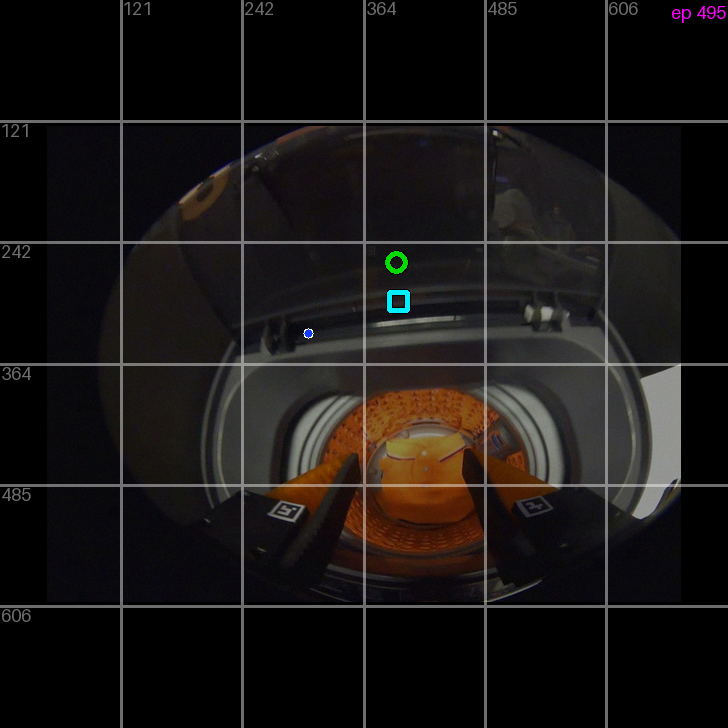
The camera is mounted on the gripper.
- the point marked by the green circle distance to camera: 13.2 cm.
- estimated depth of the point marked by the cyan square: 14.9 cm.
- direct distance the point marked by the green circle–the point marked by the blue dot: 9.5 cm.
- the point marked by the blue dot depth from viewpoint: 17.8 cm.
